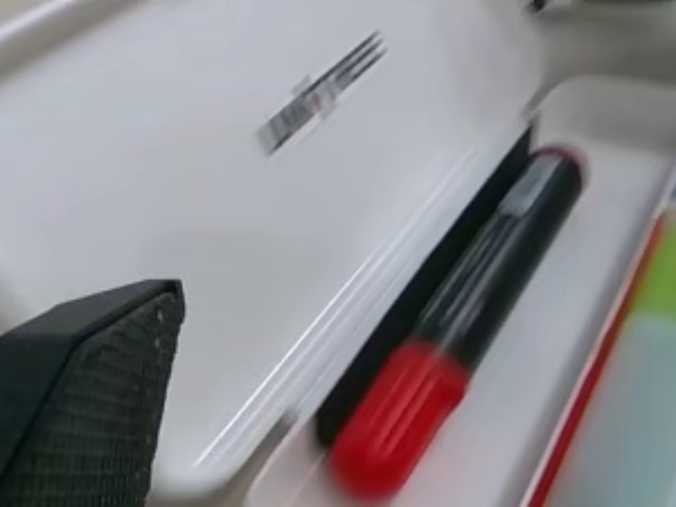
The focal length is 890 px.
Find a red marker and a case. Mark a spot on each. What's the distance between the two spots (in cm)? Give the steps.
Red marker: pixel (422, 379), depth ≈ 20.0 cm
Case: pixel (262, 113), depth ≈ 20.4 cm
Gap across the image ≈ 7.1 cm
Depth gap = 20.4 - 20.0 = 0.4 cm
Total distance = √(gap across the image² + depth gap²) = √(7.1² + 0.4²) = 7.1 cm
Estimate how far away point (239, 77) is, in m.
0.198
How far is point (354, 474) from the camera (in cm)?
18.6
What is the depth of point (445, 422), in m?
0.204
